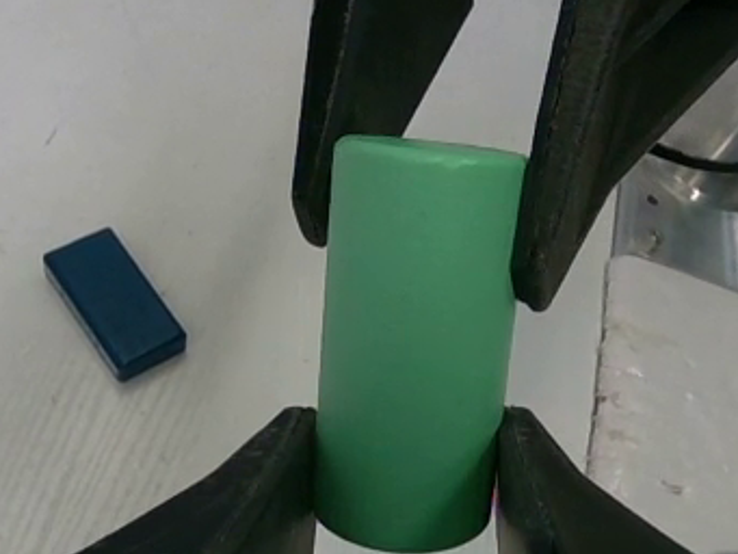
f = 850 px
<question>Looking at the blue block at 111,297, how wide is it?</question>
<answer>Something like 2.9 cm.</answer>
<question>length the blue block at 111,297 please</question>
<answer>6.1 cm.</answer>
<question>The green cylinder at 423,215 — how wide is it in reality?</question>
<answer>Probably around 2.9 cm.</answer>
